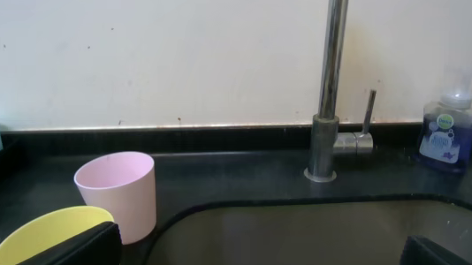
Projected onto the approach axis, the distance from the fingertips to the yellow cup @ (64, 223) comes to 112 millimetres.
Measured sideways from the fingers, the position of the yellow cup @ (64, 223) is 171 millimetres left.
Relative to the jaws, the side-to-side position of the pink cup @ (122, 167) is 168 millimetres left.
The along-axis distance from the fingertips to the pink cup @ (122, 167) works out to 213 millimetres.
Measured at the fingertips, my distance to the faucet is 338 millimetres.
